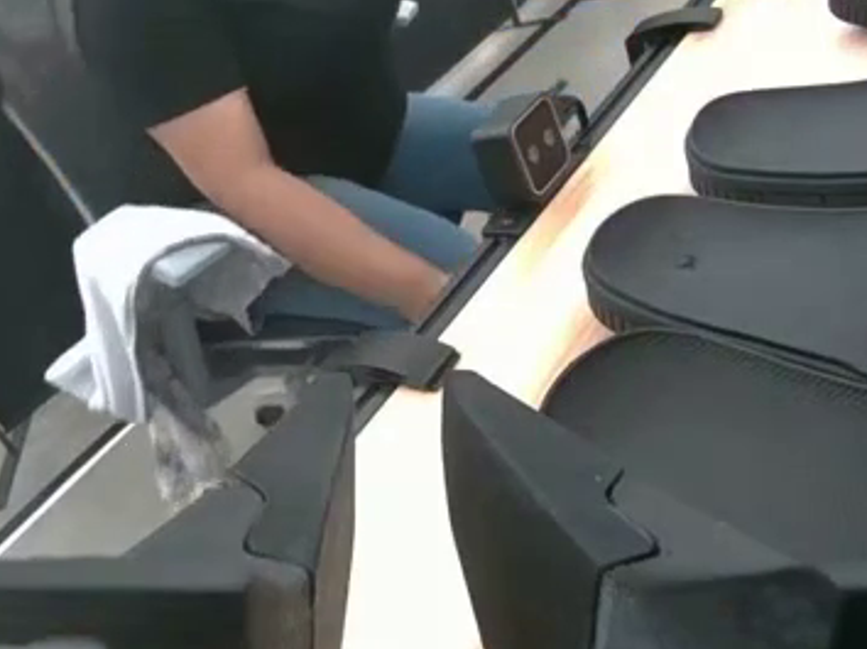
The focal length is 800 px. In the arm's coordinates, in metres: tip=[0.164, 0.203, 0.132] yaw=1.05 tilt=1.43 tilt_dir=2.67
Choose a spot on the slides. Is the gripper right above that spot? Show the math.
Slides: pixel (811, 258)
Where the gripper would land: below the image
Error right in the image: about 0.131 m
Error up in the image: about 0.159 m
Image right, in the arm's axes = (cos(yaw), sin(yaw)) = (cos(1.05), sin(1.05)) = (0.498, 0.867)
Image up, in the arm's axes = (-sin(yaw), cos(yaw)) = (-0.867, 0.498)
Move = error right * image right + error up * image up = 0.131 * (0.498, 0.867) + 0.159 * (-0.867, 0.498) = (-0.073, 0.193) m
New position = tip + move = (0.164, 0.203) + (-0.073, 0.193) = (0.091, 0.396) m
Distance to move = sqrt((-0.073)^2 + 0.193^2) = 0.206 m
Lined up (within 0.02 m)? 0.206 >= 0.02, so no
